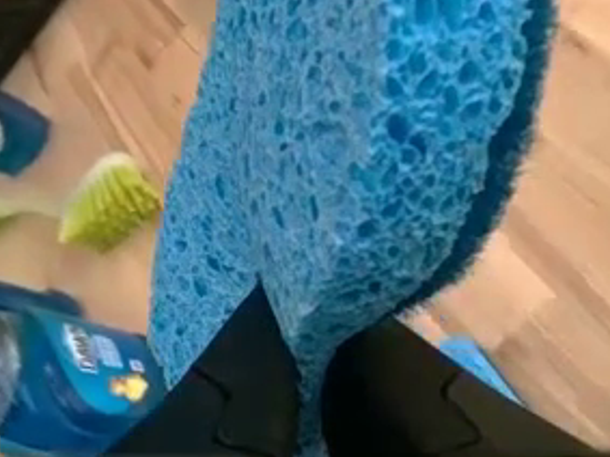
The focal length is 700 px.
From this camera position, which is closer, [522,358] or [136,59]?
[522,358]

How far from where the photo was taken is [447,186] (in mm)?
69

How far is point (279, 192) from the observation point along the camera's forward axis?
8.8cm

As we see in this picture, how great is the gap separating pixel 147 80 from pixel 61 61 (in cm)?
13.4

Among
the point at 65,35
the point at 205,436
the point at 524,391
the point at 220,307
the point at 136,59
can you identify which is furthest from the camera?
the point at 65,35

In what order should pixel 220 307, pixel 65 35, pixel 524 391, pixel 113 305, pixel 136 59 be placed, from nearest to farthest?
pixel 220 307
pixel 524 391
pixel 113 305
pixel 136 59
pixel 65 35

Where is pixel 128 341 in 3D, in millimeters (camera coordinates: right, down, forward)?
(-92, 58, 360)

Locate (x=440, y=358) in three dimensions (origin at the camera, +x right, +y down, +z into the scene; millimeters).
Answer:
(15, 14, 80)

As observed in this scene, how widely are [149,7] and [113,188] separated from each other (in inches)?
6.97

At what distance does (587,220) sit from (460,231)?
235 mm

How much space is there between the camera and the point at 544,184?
303 mm

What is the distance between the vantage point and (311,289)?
0.258ft

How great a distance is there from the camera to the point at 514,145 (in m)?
0.068

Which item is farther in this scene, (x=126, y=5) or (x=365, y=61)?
(x=126, y=5)

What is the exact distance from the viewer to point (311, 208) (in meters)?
0.078

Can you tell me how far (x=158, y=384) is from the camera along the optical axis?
1.162 feet

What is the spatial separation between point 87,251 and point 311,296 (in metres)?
0.422

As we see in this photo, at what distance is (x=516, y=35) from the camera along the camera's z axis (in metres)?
0.063

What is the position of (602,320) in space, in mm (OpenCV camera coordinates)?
(110, 34, 273)

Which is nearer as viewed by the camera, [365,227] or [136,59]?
[365,227]

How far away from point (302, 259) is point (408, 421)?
0.87 inches

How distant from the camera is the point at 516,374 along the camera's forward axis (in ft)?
0.935

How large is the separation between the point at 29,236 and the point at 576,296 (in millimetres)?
397
